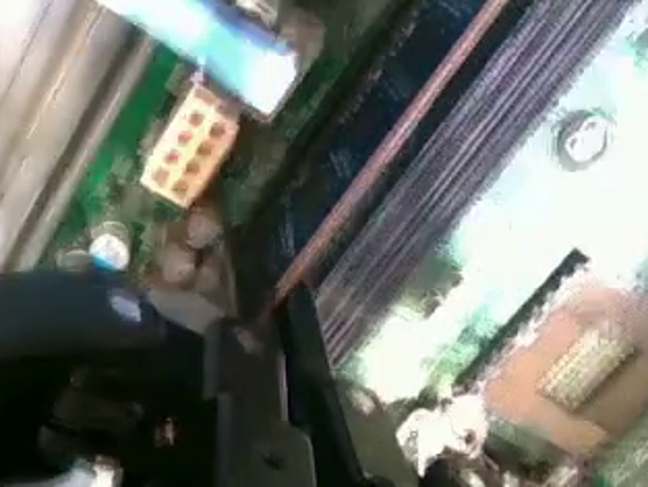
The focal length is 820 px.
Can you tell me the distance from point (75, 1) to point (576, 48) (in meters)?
0.09

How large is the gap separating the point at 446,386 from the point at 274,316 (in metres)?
0.07

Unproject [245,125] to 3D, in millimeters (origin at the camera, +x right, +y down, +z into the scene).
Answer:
(-15, -22, 154)

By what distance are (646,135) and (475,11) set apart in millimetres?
60

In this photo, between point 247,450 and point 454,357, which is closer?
point 247,450

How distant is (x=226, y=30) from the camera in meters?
0.13

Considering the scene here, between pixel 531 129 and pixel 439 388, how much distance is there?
6.2 centimetres

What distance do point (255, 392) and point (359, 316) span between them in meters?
0.07

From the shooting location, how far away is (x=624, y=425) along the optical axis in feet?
0.66

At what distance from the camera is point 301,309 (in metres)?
0.14

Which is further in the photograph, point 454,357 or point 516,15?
point 454,357

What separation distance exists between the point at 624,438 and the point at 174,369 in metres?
0.13

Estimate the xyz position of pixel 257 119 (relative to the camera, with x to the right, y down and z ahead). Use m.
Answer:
(-0.013, -0.023, 0.154)

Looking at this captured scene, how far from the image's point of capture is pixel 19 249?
0.566ft

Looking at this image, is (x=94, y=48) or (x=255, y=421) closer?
(x=255, y=421)

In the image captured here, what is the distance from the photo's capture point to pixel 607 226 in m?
0.18

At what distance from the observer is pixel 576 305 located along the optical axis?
18.6 centimetres

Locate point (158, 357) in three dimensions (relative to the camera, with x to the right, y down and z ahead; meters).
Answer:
(-0.022, 0.015, 0.108)

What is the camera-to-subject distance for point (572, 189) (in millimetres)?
175

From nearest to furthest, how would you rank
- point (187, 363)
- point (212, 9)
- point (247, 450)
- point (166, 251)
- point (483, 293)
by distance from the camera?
point (247, 450), point (187, 363), point (212, 9), point (166, 251), point (483, 293)

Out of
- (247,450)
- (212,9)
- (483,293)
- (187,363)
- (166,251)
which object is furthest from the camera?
(483,293)

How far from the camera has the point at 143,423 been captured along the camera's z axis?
0.350 feet

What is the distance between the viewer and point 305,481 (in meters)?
0.09
